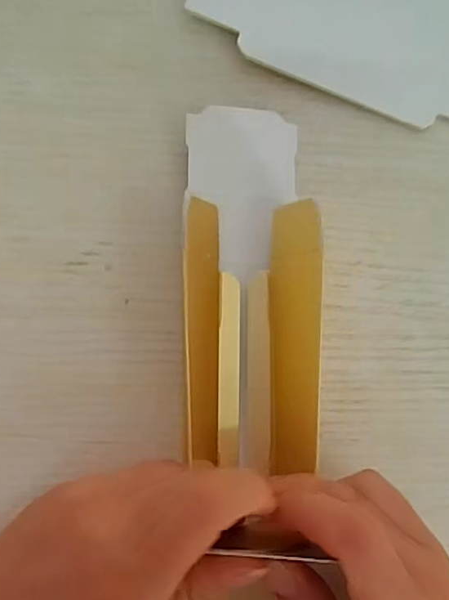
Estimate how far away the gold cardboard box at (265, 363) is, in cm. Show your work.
Edge pixels: (248, 109), (260, 558)
Physical size ~ 18.9 cm
Apparent size = sqrt((260 - 248)**2 + (558 - 109)**2) = 449 px
Focal length ~ 530 px
Depth = focal length * physical size / apparent size = 530 * 18.9 / 449 = 22.3 cm
